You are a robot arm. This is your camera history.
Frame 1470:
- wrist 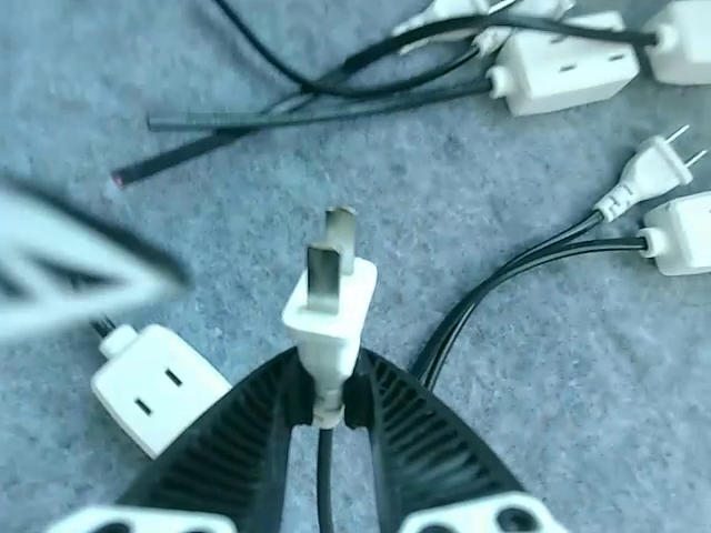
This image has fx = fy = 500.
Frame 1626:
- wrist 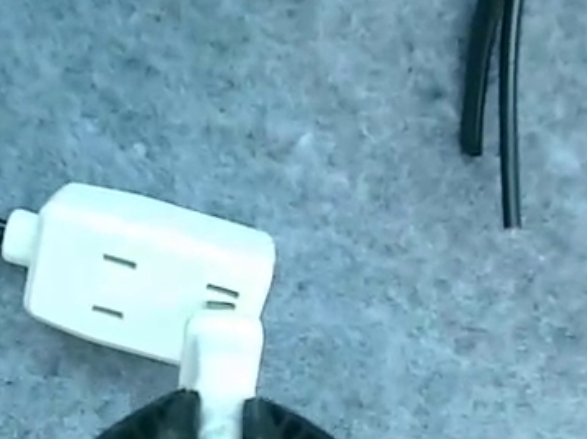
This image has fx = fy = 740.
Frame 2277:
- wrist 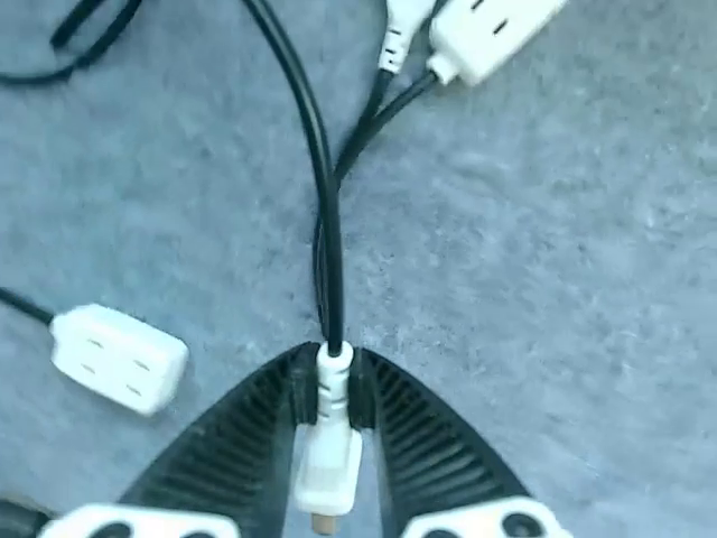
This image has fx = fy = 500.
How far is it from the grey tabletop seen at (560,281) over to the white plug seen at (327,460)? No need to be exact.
Around 6 inches.
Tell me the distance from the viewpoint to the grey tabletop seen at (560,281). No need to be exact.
Approximately 9 inches.
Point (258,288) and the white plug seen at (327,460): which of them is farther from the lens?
Point (258,288), by depth.
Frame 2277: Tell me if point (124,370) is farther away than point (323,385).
Yes
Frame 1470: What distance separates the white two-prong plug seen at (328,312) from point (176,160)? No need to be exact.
My estimate is 5 inches.
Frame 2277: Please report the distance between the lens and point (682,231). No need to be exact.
Close to 8 inches.
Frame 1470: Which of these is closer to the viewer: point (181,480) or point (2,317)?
I'd say point (181,480).
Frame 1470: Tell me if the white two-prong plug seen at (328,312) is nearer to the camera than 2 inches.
No
